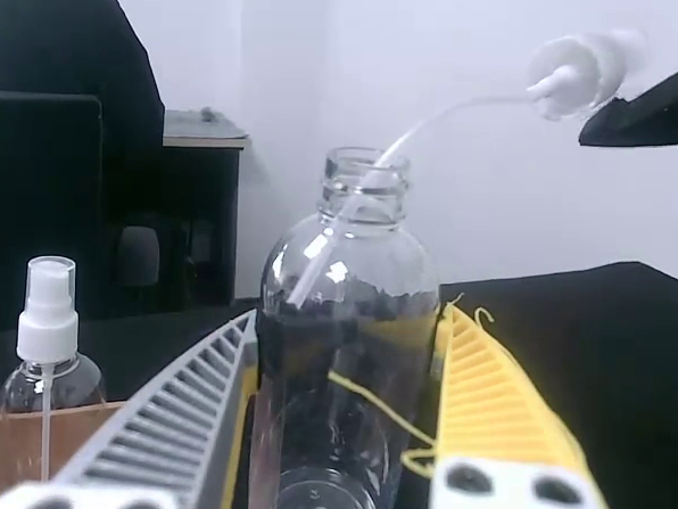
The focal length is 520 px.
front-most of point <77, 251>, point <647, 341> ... point <647, 341>
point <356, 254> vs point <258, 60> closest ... point <356, 254>
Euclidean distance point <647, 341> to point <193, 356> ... 59.8 cm
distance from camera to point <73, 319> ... 22.3 cm
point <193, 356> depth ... 11.0 cm
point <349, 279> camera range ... 11.4 cm
